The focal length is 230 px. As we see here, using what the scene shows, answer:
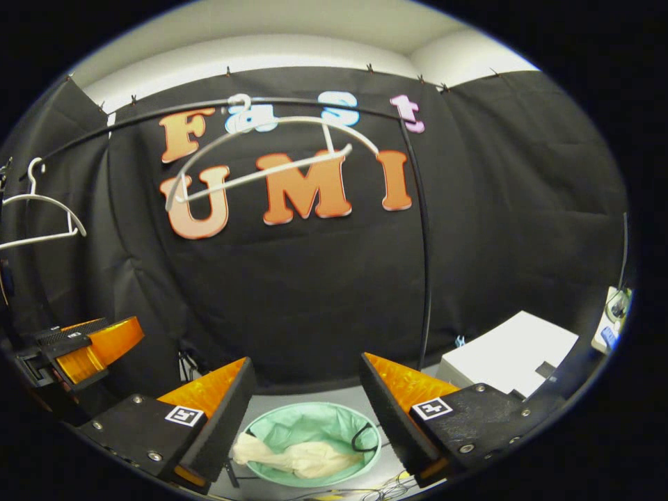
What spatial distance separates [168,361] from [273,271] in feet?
2.439

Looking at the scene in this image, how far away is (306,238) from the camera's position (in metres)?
0.880

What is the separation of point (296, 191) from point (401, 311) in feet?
2.597

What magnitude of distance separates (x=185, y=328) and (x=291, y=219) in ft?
2.502

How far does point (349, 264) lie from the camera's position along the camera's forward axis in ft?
3.062

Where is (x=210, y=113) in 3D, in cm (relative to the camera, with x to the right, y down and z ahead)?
(-54.6, -75.7, 73.9)

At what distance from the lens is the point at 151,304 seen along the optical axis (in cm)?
70.0

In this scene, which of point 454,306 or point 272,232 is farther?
point 454,306

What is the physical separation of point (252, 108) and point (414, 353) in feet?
5.575

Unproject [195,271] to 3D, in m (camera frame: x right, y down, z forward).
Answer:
(-0.569, 0.099, 0.791)

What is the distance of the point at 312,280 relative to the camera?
2.968 feet

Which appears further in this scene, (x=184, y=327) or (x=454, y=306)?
(x=454, y=306)

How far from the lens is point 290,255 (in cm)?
87.3

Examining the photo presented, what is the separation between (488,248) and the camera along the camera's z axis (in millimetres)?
1195

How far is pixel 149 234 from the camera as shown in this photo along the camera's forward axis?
72.6 centimetres

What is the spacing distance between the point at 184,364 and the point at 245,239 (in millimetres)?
803

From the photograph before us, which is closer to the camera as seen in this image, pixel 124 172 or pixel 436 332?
pixel 124 172

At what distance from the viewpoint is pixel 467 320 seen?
3.954ft

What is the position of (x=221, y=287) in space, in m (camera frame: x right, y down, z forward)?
(-0.461, 0.173, 0.824)

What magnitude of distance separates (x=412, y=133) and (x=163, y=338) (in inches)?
67.53

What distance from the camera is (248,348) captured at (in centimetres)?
88.9
